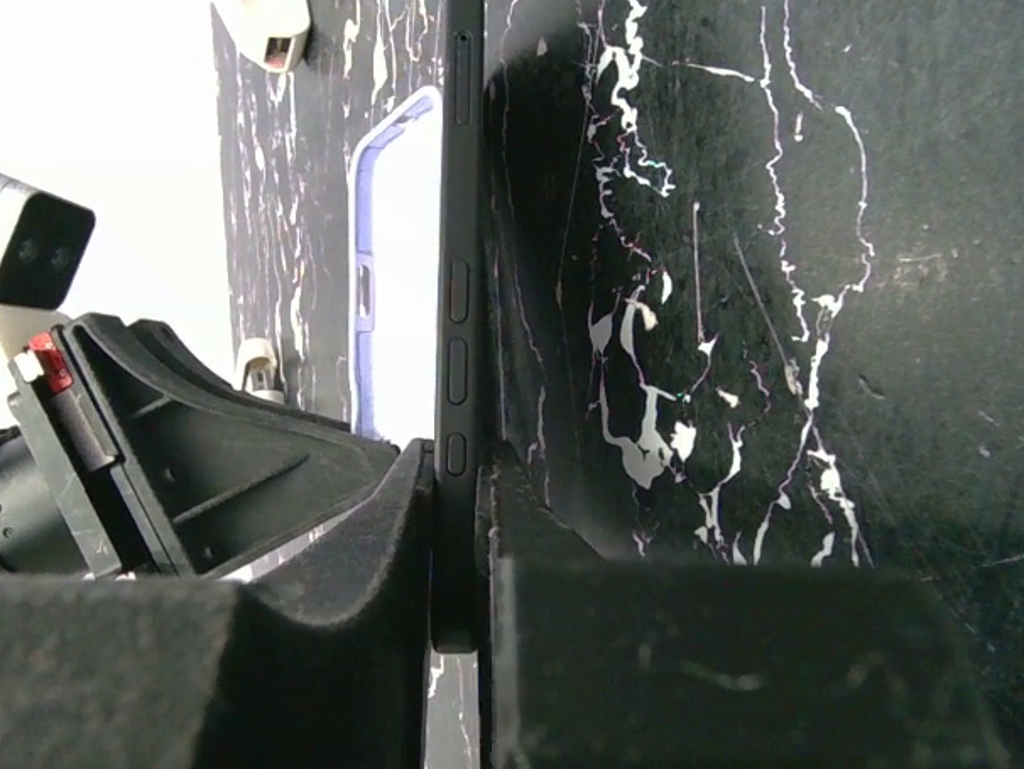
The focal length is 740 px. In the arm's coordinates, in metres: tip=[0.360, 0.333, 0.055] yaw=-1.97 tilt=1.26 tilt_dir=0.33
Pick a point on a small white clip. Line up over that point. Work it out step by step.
Small white clip: pixel (267, 17)
Where the gripper would land: (611, 442)
Offset right in the picture: about -0.240 m
Offset up in the picture: about 0.171 m
Picture right, in the arm's axes = (cos(yaw), sin(yaw)) = (cos(-1.97), sin(-1.97)) = (-0.389, -0.921)
Picture up, in the arm's axes = (-sin(yaw), cos(yaw)) = (0.921, -0.389)
Move = offset right * picture right + offset up * picture up = -0.240 * (-0.389, -0.921) + 0.171 * (0.921, -0.389) = (0.251, 0.155) m
Goal = tip + move = (0.360, 0.333) + (0.251, 0.155) = (0.611, 0.488) m
Length of the move = sqrt(0.251^2 + 0.155^2) = 0.295 m
Lined up already (within 0.02 m)? 0.295 >= 0.02, so no
